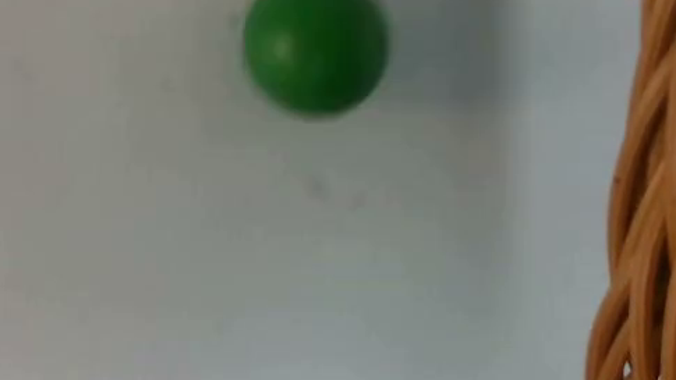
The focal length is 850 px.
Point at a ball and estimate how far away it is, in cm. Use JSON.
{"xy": [317, 42], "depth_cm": 24.9}
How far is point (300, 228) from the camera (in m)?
0.296
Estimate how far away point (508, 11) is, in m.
0.314
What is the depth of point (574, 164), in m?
0.340
